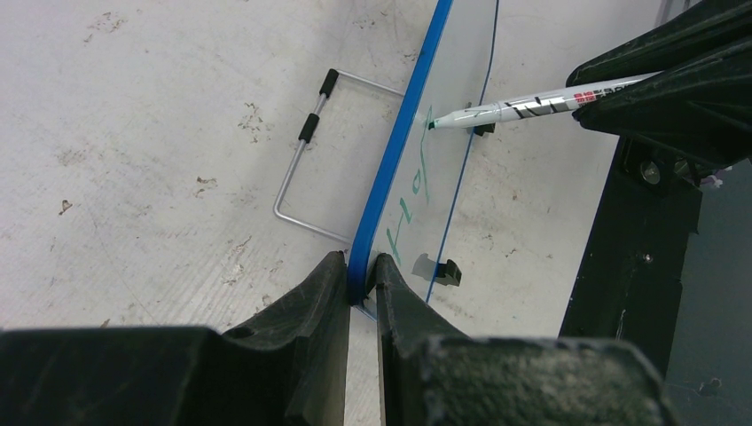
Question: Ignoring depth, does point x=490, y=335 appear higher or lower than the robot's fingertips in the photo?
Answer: lower

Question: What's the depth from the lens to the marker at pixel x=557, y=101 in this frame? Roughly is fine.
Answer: 17 cm

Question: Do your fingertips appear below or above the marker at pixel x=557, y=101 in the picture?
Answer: below

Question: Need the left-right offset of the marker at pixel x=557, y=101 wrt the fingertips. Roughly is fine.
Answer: right 9 cm

